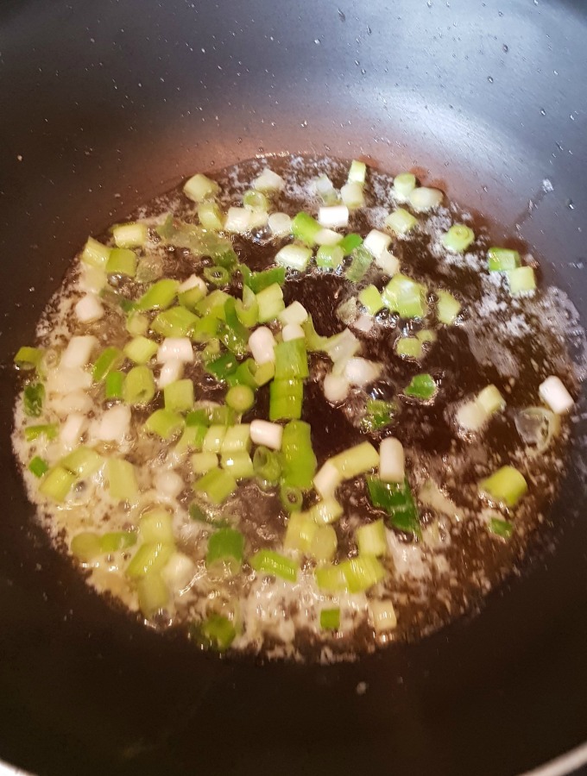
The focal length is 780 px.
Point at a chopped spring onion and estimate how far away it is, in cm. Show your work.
Location: (395, 503)
Opposite edges: (369, 475), (420, 533)
Span in the image = √((420 − 369)² + (533 − 475)²) = 77 px
Actual span ≈ 2.4 cm
Depth = focal length × actual span / span in the image = 780 × 2.4 / 77 = 24.3 cm
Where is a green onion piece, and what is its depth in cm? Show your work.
Location: (298, 455)
Opposite edges: (295, 420), (300, 489)
Span in the image = √((300 − 295)² + (489 − 420)²) = 69 px
Actual span ≈ 2.1 cm
Depth = focal length × actual span / span in the image = 780 × 2.1 / 69 = 23.7 cm
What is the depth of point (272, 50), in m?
0.282
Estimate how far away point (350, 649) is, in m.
0.227
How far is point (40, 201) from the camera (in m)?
0.270
